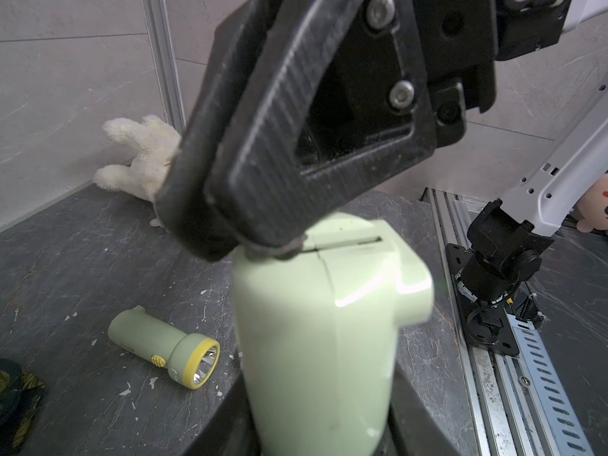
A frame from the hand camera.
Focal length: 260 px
<question>The spot at (407, 434) from the spot at (61, 298), distance in meters? Tell me briefly.</question>
<answer>0.449 m</answer>
<question>The spot at (394, 398) from the spot at (117, 46), distance in meters? Tell me briefly.</question>
<answer>0.763 m</answer>
<question>The spot at (605, 363) from the spot at (505, 288), distance in meters? Tell me briefly.</question>
<answer>0.166 m</answer>
<question>Camera-to-spot at (475, 75) range in meters? Answer in a sentence.</question>
<answer>It's roughly 0.084 m from the lens.</answer>
<question>How far away from the viewer does the spot at (117, 46) sit in meters? Answer in a sentence.</question>
<answer>That's 0.559 m.</answer>
<question>Looking at this photo, is the spot at (61, 298) farther from the camera than the spot at (407, 434)?</question>
<answer>Yes.</answer>
<question>Distance from camera to the spot at (394, 398): does it exceed 0.1 m?</question>
<answer>No.</answer>
<question>Find the depth of the spot at (505, 288). Use meters. Tell me briefly.</question>
<answer>Roughly 0.368 m.</answer>
